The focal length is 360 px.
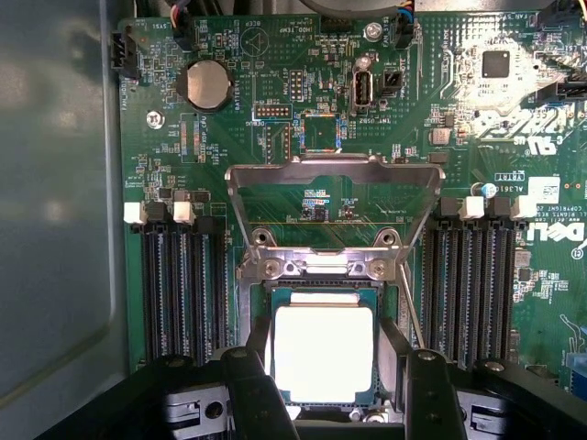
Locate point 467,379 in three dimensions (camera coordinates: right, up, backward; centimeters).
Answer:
(4.9, -4.4, -10.1)

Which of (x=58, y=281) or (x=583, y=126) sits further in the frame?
(x=583, y=126)

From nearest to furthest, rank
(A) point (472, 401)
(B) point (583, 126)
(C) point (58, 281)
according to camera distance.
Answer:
(A) point (472, 401), (C) point (58, 281), (B) point (583, 126)

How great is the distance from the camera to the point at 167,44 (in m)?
0.155

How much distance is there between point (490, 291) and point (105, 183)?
17.1cm

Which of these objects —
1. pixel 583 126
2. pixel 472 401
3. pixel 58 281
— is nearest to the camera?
pixel 472 401

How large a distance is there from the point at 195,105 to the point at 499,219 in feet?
0.432

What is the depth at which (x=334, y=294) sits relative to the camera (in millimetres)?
154

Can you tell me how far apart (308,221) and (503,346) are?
0.101 m

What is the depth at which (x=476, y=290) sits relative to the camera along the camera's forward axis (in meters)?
0.154

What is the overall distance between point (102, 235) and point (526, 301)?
0.185 m

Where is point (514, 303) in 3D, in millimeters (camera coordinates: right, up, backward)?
(98, -35, -158)

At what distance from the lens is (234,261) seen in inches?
6.33

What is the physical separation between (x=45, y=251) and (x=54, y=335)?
2.9 cm

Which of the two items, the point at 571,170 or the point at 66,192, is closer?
the point at 66,192

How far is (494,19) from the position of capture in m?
0.148

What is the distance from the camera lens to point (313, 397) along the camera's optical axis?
150mm

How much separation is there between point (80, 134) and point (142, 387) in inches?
3.88

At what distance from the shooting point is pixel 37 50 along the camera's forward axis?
0.375 ft

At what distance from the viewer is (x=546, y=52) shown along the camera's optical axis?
0.148 metres

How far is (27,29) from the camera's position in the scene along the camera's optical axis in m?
0.110

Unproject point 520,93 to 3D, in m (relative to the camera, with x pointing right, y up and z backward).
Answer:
(0.096, 0.055, -0.150)

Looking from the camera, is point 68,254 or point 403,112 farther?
point 403,112
